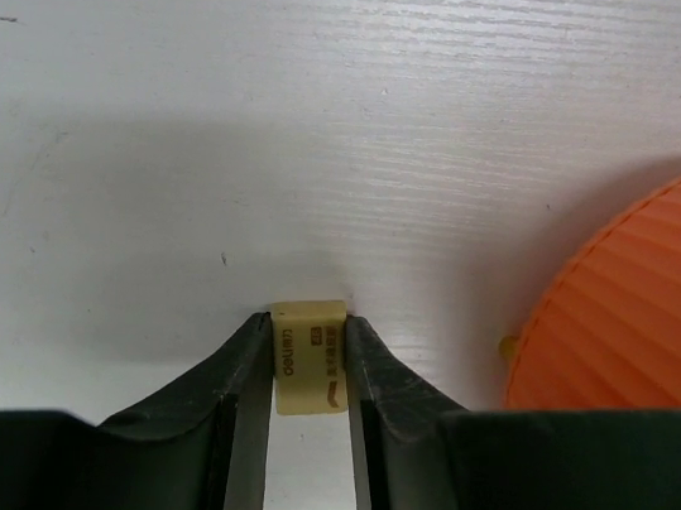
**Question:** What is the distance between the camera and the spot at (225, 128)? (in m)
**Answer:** About 0.132 m.

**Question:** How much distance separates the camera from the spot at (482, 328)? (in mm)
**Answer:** About 156 mm.

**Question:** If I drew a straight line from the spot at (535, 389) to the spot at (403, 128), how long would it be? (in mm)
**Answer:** About 76 mm.

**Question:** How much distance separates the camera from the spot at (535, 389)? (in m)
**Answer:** About 0.123 m.

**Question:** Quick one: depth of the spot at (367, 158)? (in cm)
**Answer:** About 13.8 cm.

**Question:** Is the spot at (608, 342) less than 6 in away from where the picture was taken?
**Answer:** Yep.

